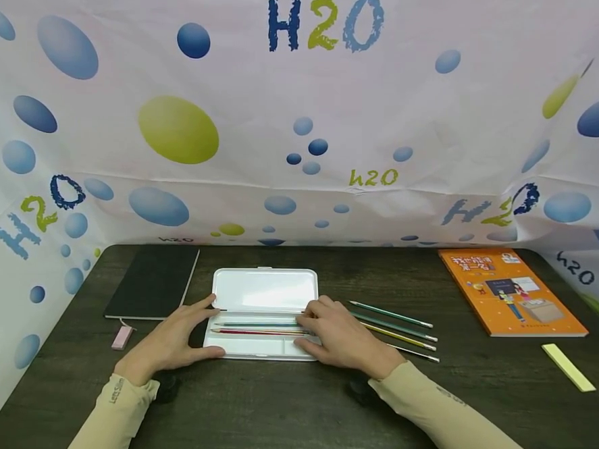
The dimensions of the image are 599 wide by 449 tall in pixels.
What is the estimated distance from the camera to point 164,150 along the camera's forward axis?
1.587 feet

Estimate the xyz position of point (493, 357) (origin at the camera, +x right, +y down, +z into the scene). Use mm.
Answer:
(312, 239, 571)

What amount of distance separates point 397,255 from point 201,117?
0.543m

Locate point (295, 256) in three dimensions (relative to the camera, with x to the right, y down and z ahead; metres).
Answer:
(-0.011, 0.085, 0.757)

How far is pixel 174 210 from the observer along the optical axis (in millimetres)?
609

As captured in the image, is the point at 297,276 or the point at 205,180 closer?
the point at 205,180

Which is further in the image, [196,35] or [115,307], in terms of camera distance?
[115,307]

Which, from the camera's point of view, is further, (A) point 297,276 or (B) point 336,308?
(A) point 297,276

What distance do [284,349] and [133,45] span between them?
21.37 inches

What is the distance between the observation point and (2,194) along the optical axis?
0.446 meters

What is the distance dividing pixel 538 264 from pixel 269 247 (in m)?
0.563

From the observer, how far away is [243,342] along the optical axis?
21.54 inches

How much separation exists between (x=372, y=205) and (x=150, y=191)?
16.07 inches

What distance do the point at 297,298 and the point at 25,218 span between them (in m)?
0.511

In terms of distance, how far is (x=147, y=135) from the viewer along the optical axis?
0.460 meters

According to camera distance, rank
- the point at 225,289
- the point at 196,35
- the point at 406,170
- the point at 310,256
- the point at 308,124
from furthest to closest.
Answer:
the point at 310,256 → the point at 225,289 → the point at 406,170 → the point at 308,124 → the point at 196,35

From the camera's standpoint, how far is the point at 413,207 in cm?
58.9

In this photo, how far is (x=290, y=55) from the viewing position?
38.4cm

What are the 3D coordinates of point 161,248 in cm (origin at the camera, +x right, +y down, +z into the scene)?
(-32.9, 6.4, 72.5)

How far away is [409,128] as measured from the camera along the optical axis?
0.478 metres

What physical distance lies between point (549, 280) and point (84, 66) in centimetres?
89.5

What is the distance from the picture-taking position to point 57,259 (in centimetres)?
56.1

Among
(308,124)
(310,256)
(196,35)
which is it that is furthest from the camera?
(310,256)
